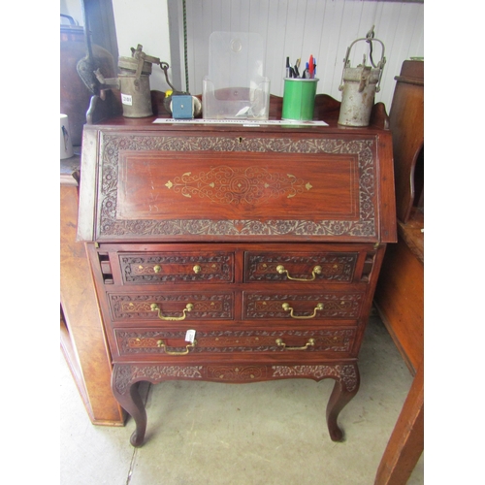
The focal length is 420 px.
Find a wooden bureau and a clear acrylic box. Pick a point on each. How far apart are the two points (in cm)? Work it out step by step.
Wooden bureau: pixel (235, 251), depth ≈ 93.2 cm
Clear acrylic box: pixel (236, 78), depth ≈ 117.2 cm
Gap across the image ≈ 48.1 cm
Depth gap = 117.2 - 93.2 = 24.0 cm
Total distance = sqrt(gap across the image^2 + depth gap^2) = sqrt(48.1^2 + 24.0^2) = 53.8 cm
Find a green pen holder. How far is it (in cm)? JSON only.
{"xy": [299, 99], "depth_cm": 107.9}
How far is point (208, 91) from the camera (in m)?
1.10
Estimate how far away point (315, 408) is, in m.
1.33
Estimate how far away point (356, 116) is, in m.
1.03
